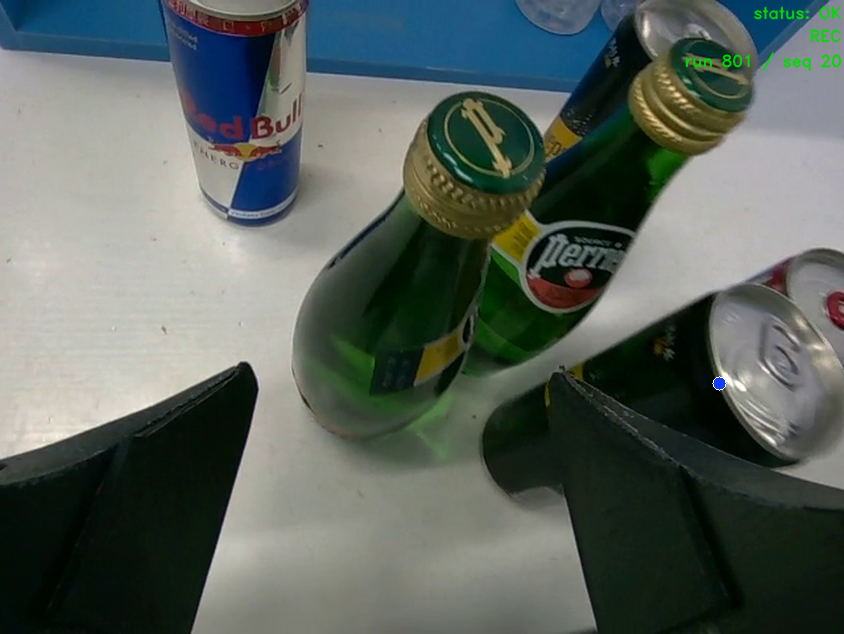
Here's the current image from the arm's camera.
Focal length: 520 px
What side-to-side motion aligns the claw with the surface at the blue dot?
I'd say 3.5 inches right.

